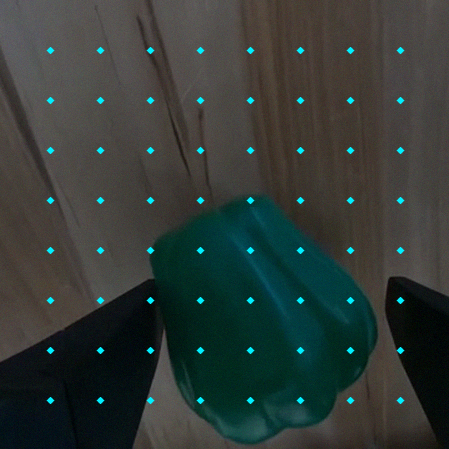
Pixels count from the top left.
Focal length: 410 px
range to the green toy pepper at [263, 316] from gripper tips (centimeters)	2.3
